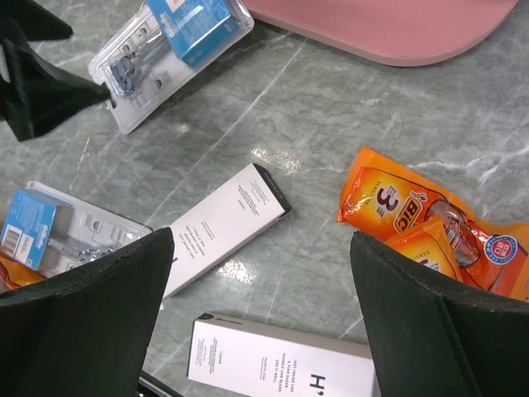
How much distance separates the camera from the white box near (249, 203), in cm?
around 30.2 cm
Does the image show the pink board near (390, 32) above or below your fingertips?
above
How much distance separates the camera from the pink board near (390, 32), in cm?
around 28.9 cm
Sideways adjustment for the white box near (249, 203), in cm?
left: 1.6 cm
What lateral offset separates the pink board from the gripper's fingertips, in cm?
right: 11.1 cm
